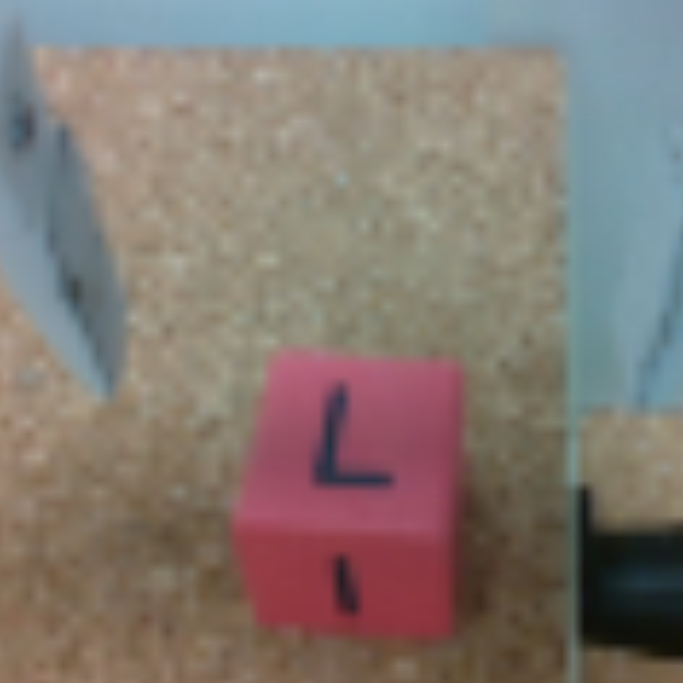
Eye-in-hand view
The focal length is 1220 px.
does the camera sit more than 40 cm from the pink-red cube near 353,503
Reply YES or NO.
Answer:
NO
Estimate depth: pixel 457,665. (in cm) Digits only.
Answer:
20.5
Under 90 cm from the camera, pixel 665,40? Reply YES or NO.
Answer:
YES
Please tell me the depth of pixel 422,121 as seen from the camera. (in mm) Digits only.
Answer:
293
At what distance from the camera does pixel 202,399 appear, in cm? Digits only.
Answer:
24.6
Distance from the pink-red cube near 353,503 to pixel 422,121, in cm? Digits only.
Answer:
13.4
